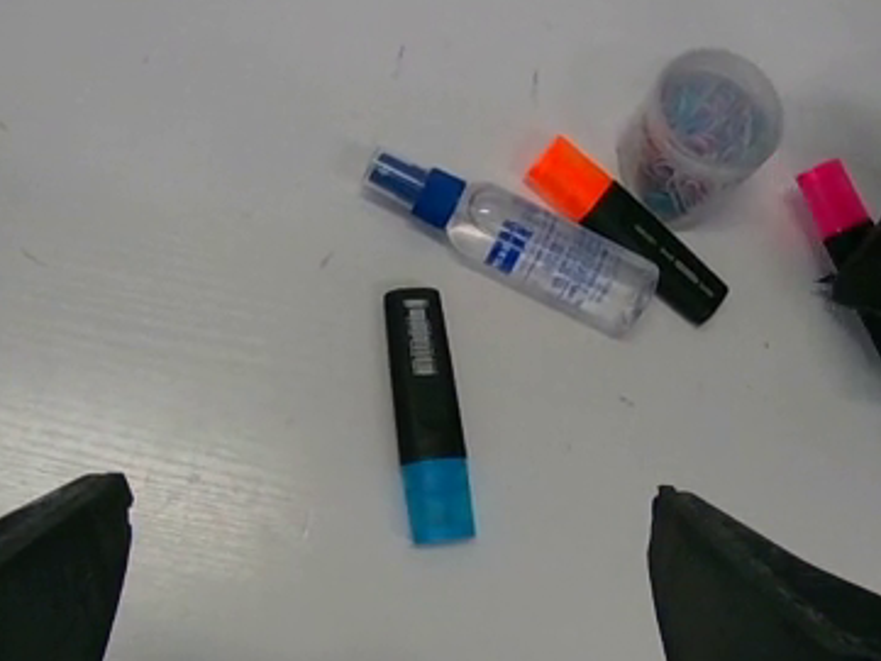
the blue-ended highlighter at (425,413) or the orange-ended highlighter at (625,225) closer to end-of-arm tool - the blue-ended highlighter
